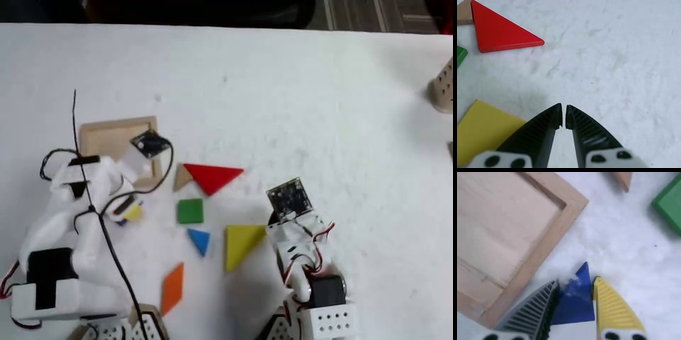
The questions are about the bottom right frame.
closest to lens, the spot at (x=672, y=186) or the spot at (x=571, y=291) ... spot at (x=672, y=186)
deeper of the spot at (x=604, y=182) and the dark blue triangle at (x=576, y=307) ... dark blue triangle at (x=576, y=307)
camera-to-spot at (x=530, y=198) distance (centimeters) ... 10.7
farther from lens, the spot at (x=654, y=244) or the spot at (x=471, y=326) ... spot at (x=471, y=326)
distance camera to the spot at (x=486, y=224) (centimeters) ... 11.6
